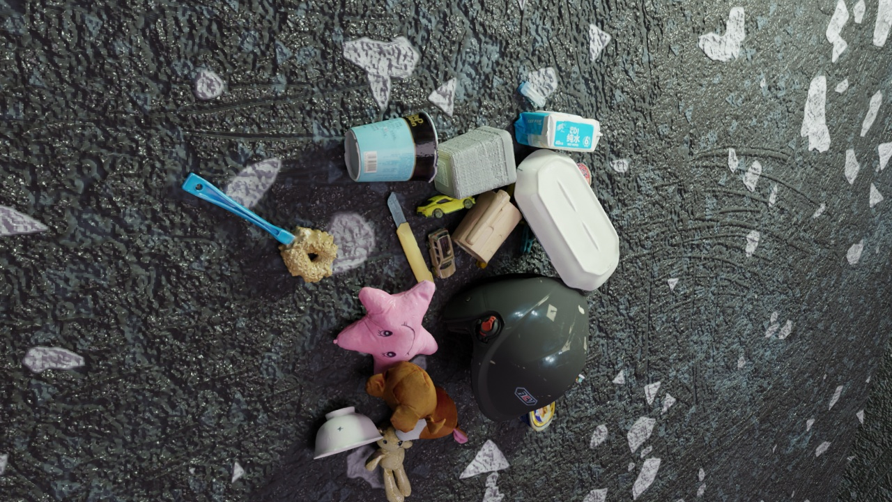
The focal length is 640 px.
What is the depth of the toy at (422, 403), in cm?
109.1
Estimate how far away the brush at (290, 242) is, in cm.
91.9
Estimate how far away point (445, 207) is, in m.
1.055
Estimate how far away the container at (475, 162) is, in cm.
105.1
